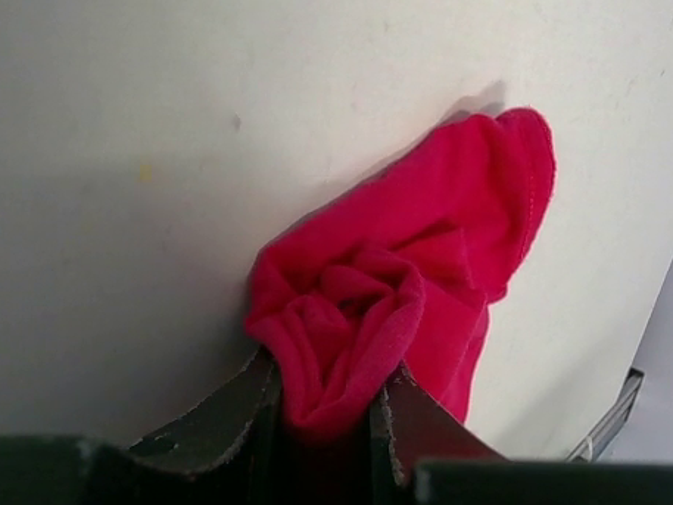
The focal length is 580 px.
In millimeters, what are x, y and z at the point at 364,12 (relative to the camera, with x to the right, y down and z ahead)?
(7, -57, 139)

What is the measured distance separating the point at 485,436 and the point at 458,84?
0.22 meters

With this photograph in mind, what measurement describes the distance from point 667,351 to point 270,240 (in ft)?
2.18

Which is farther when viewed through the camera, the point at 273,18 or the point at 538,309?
the point at 538,309

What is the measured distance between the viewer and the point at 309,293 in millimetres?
140

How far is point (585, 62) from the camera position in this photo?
0.791 feet

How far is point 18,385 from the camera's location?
108 mm

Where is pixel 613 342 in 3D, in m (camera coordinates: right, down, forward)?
(0.239, 0.078, 0.487)

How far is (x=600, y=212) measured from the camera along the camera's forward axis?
1.088 feet

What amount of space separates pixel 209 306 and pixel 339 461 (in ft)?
0.17

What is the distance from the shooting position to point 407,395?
98 mm

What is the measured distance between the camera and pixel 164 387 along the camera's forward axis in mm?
135

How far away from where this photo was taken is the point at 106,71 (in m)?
0.10

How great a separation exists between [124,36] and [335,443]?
0.08 metres

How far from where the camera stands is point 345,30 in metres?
0.14

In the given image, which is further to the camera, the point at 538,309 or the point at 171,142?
the point at 538,309

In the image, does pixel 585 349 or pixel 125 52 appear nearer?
pixel 125 52

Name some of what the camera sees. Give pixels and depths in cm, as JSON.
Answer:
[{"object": "crimson t-shirt", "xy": [402, 265], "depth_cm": 14.6}]
